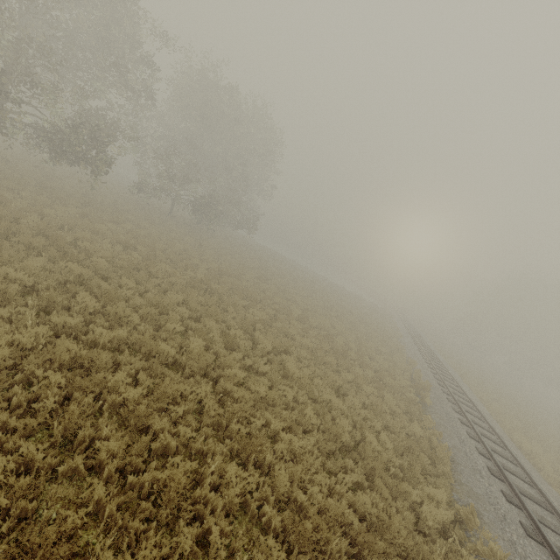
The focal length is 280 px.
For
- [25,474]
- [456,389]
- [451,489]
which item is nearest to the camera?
[25,474]

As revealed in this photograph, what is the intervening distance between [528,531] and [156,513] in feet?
32.4

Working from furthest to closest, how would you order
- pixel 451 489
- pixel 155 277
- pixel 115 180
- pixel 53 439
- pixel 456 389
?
pixel 115 180, pixel 456 389, pixel 155 277, pixel 451 489, pixel 53 439

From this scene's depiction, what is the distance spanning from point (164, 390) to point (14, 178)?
1761cm

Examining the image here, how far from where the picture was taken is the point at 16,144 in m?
27.0

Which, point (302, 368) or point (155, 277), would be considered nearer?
point (302, 368)

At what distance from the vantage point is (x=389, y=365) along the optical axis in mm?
18078

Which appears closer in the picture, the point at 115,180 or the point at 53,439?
the point at 53,439

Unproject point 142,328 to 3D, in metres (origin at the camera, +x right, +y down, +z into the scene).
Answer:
(-4.28, 1.51, 8.69)

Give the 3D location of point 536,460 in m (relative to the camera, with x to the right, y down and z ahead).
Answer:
(12.89, 9.07, 14.05)

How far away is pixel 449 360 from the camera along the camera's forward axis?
104 feet

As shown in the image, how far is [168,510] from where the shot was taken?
4492 millimetres

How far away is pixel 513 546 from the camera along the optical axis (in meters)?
7.12

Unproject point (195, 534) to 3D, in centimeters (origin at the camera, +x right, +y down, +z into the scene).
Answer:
(-131, 395, 435)

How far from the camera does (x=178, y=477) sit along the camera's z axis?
4605mm

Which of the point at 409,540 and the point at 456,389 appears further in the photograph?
the point at 456,389

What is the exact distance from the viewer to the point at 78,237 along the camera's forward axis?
503 inches

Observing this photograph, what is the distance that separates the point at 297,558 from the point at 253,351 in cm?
671

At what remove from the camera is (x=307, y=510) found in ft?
18.6

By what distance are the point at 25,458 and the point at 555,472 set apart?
20.9 metres

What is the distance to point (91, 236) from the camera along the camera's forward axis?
45.9 feet
